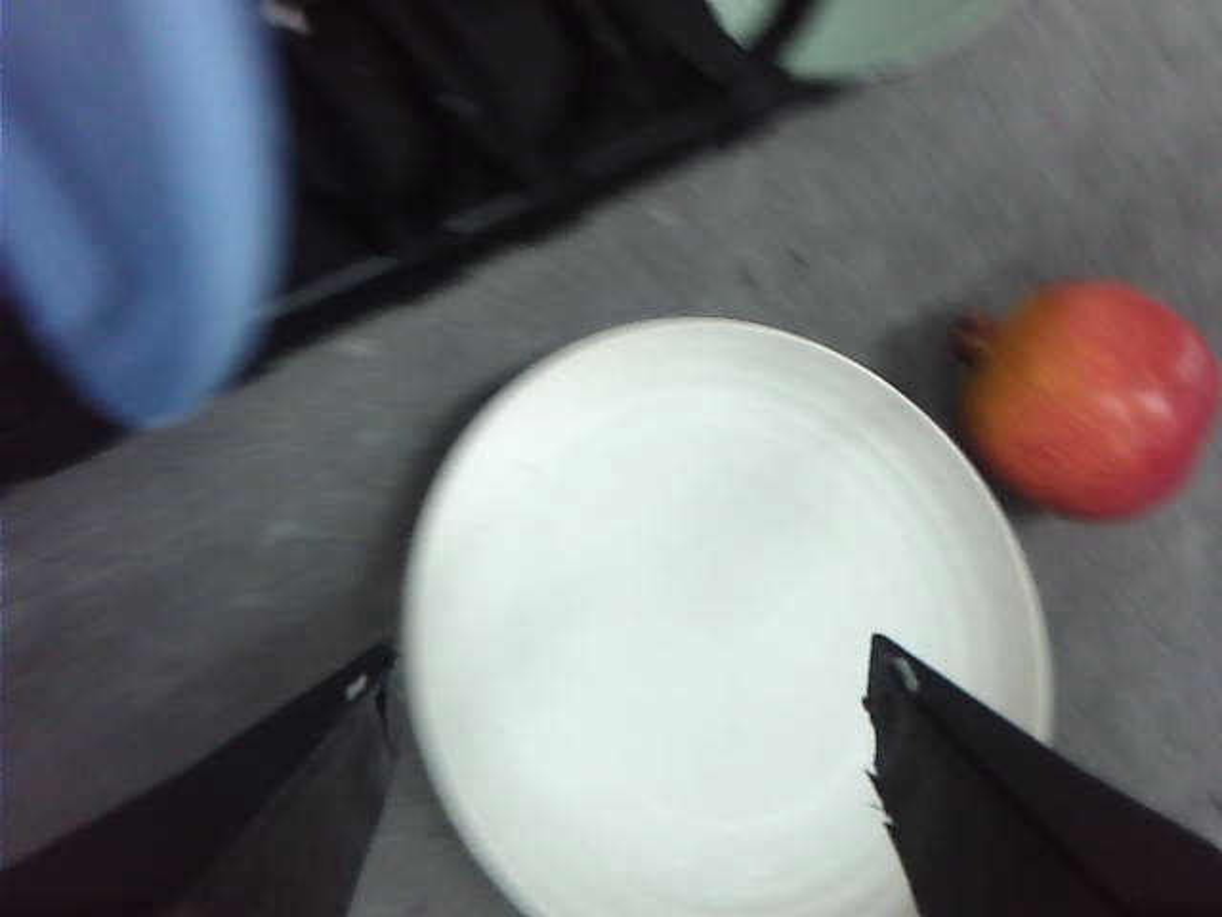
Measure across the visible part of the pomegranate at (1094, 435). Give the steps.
Actual size: about 8.2 cm
Edges: (1080, 281), (1102, 519)
Size in the image = sqrt((1102 - 1080)^2 + (519 - 281)^2) = 239 px
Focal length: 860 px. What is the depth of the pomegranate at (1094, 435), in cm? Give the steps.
Distance from the camera = focal length * actual size / size in the image = 860 * 8.2 / 239 = 29.5 cm
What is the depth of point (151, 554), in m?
0.261
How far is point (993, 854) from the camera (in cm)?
8.9
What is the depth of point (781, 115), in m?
0.359
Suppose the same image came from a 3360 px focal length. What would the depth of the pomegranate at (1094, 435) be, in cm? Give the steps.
Distance from the camera = focal length * actual size / size in the image = 3360 * 8.2 / 239 = 115.3 cm
